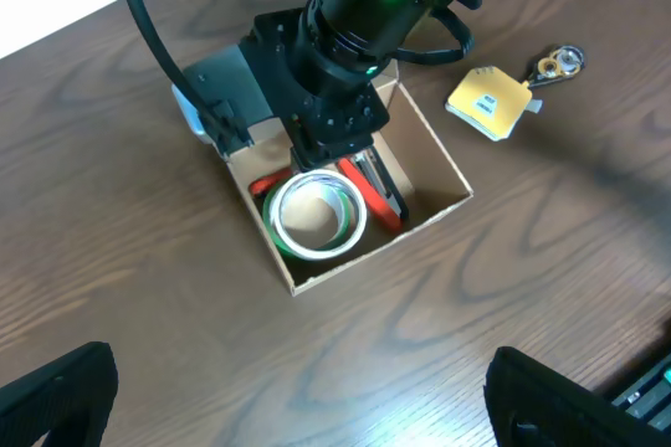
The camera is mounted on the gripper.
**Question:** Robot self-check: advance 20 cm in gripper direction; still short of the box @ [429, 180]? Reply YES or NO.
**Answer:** YES

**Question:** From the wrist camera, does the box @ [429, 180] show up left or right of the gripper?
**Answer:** right

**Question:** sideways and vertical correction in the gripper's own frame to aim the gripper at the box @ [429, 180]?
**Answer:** right: 14.0 cm; down: 7.5 cm

